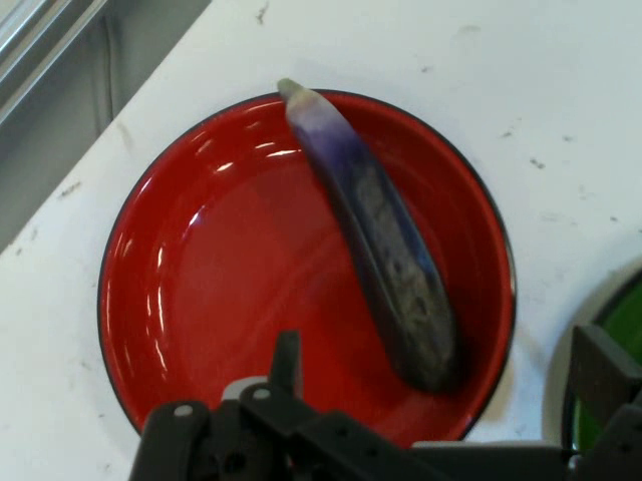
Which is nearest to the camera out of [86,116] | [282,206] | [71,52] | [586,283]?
[586,283]

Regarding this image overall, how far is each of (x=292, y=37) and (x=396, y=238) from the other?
0.593ft

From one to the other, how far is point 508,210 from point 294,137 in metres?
0.142

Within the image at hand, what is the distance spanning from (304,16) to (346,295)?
20.2cm

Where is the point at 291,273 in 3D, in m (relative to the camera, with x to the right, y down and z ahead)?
(-0.019, 0.021, 0.384)

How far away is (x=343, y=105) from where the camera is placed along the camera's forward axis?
36.8 cm

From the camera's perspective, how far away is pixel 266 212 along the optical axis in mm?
396

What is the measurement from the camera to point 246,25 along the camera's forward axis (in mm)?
436

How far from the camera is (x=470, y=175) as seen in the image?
34.7cm

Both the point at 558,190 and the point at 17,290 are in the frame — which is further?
the point at 17,290

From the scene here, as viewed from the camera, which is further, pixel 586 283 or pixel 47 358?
pixel 47 358

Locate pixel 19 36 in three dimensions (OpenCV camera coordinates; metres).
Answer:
(-0.230, -0.155, 0.465)

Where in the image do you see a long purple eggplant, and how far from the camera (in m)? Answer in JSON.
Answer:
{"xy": [386, 251], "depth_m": 0.332}

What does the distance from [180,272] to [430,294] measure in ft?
0.541

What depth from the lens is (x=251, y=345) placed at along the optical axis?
0.378 meters

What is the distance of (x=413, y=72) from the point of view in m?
0.405

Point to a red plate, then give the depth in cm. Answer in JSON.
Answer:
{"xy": [220, 281], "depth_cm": 39.0}

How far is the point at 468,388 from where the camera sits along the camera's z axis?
32.4 centimetres

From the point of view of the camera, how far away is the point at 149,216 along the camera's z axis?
38.5cm
